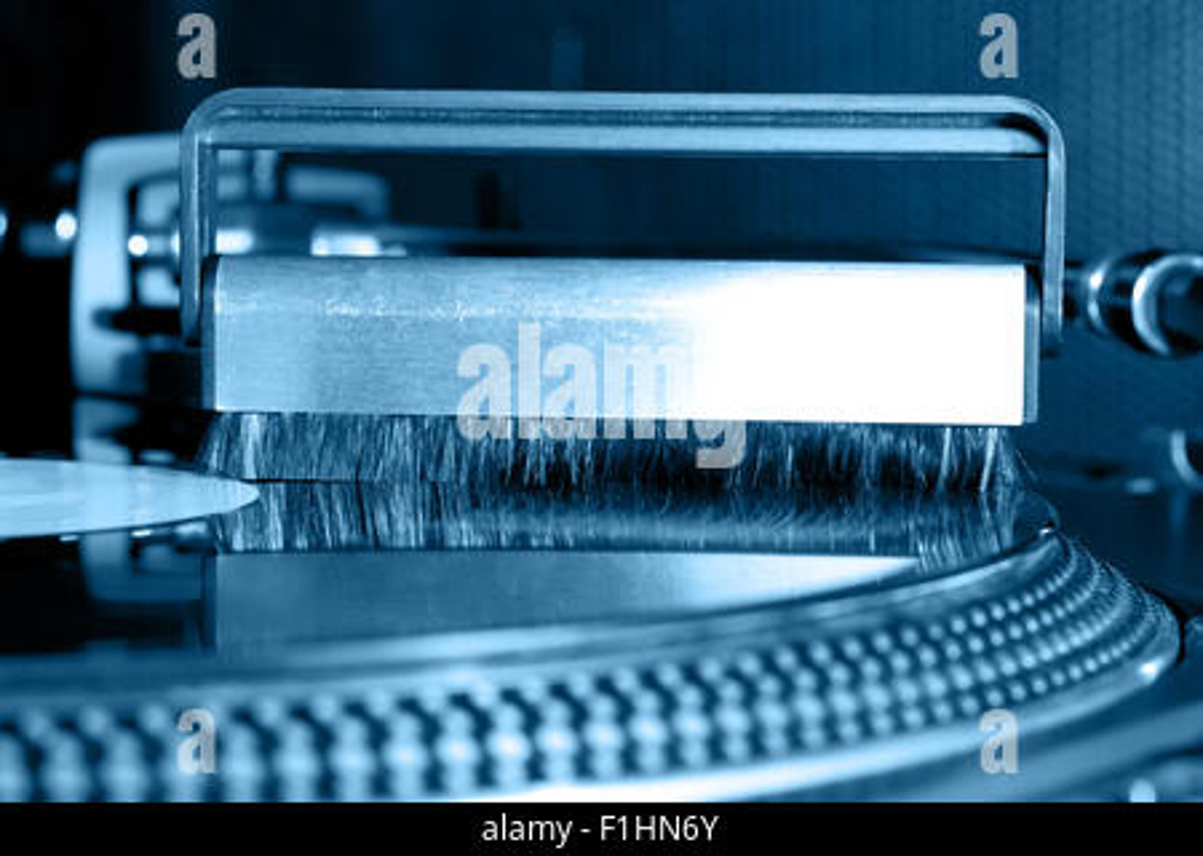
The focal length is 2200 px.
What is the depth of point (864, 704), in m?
0.17
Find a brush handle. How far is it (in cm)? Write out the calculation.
Position in the image: (608, 137)
Opposite edges: (183, 145), (1057, 137)
Size in the image = √((1057 - 183)² + (145 - 137)²) = 874 px
Actual size ≈ 9.7 cm
Depth = focal length · actual size / size in the image = 2200 · 9.7 / 874 = 24.4 cm
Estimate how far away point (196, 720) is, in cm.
16.1
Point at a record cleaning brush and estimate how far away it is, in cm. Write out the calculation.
Position in the image: (616, 325)
Opposite edges: (183, 308), (1057, 325)
Size in the image = √((1057 - 183)² + (325 - 308)²) = 874 px
Actual size ≈ 9.7 cm
Depth = focal length · actual size / size in the image = 2200 · 9.7 / 874 = 24.4 cm
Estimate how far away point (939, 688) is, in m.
0.17
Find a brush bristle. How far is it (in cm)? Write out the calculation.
Position in the image: (608, 461)
Opposite edges: (207, 453), (1017, 461)
Size in the image = √((1017 - 207)² + (461 - 453)²) = 810 px
Actual size ≈ 9.3 cm
Depth = focal length · actual size / size in the image = 2200 · 9.3 / 810 = 25.3 cm
